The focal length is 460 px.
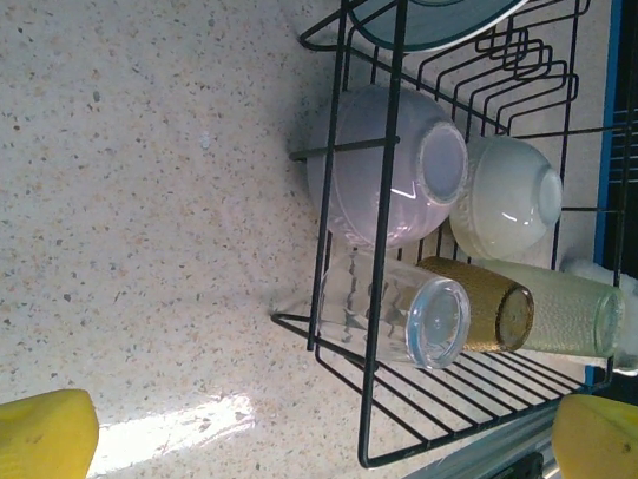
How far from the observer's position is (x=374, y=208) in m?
0.273

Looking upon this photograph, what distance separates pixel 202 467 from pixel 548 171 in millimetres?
353

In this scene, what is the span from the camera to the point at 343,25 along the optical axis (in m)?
0.281

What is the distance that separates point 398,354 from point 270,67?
20.1 centimetres

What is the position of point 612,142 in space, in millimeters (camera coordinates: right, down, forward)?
(470, -156, 735)

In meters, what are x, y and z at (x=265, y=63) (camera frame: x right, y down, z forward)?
(-0.035, -0.116, 0.304)

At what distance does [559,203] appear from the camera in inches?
15.64

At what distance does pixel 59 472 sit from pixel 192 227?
0.204 m

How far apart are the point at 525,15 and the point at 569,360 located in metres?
0.469

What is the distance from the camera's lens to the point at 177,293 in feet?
0.895

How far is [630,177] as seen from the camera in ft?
2.363

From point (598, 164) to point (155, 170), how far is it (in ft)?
2.203

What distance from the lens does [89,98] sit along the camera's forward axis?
23.6 cm

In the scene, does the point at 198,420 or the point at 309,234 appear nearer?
the point at 198,420

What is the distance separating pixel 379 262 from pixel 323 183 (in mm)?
92

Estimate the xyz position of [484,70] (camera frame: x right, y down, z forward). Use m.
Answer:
(0.169, -0.173, 0.471)

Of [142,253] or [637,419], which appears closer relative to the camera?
[637,419]

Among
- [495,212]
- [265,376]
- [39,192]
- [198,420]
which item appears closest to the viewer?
[39,192]

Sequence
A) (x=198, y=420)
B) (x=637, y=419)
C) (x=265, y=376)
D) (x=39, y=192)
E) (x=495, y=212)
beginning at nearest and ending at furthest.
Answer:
(x=637, y=419)
(x=39, y=192)
(x=198, y=420)
(x=265, y=376)
(x=495, y=212)

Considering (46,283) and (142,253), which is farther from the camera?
(142,253)

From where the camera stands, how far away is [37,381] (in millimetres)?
227

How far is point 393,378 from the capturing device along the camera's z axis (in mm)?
405

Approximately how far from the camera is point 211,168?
28.3 cm
